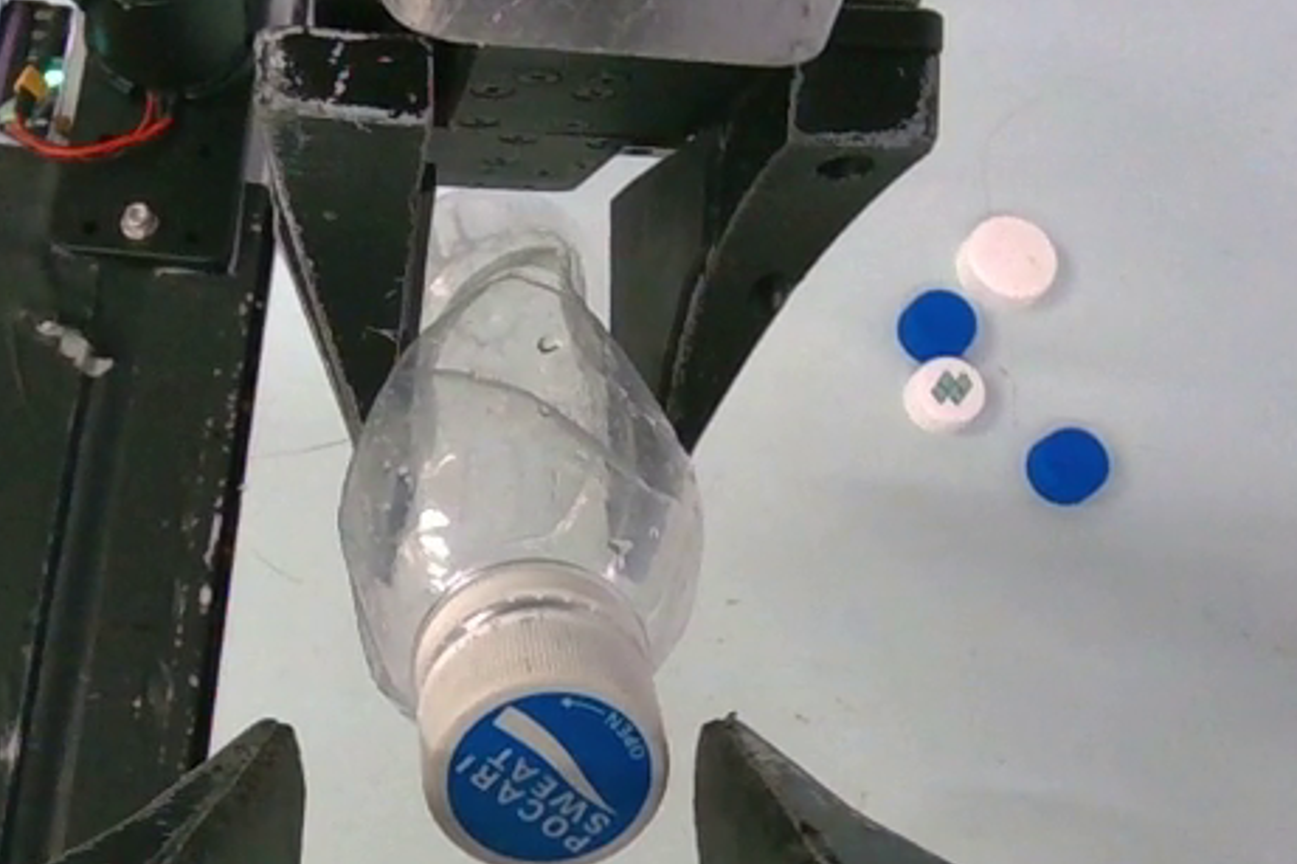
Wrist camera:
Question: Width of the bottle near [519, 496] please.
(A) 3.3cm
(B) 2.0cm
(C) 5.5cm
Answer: C

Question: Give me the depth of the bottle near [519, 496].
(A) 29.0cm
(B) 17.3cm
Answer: B

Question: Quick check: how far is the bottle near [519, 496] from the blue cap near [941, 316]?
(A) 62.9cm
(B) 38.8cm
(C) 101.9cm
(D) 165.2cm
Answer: B

